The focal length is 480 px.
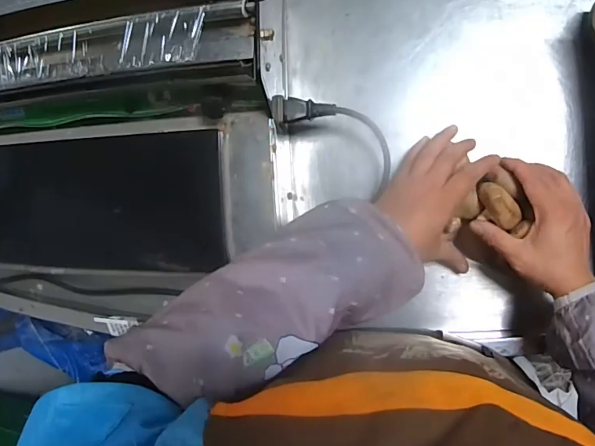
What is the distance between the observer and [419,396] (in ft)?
0.752

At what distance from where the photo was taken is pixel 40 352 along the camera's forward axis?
3.600 feet

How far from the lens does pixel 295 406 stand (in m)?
0.230

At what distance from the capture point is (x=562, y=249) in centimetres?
37.6

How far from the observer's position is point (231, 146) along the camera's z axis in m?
0.426

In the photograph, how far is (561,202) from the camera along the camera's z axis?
1.270 ft

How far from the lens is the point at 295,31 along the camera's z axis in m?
0.521

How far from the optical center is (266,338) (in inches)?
11.75
